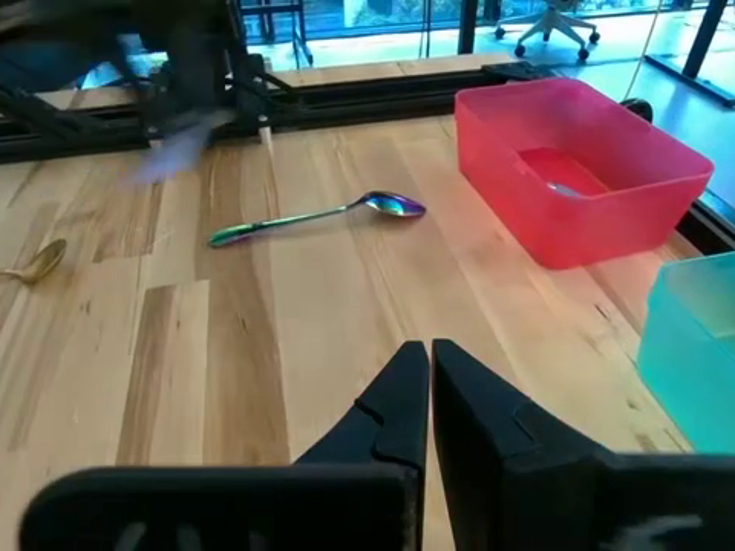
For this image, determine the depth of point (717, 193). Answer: About 196.9 cm.
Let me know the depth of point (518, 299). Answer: About 33.7 cm.
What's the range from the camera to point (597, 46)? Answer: About 328.9 cm.
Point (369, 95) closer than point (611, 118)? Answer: No.
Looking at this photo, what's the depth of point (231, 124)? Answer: About 50.8 cm.
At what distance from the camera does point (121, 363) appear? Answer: About 30.4 cm.
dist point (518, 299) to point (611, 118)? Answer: About 19.8 cm.
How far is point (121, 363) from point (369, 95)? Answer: About 40.1 cm.
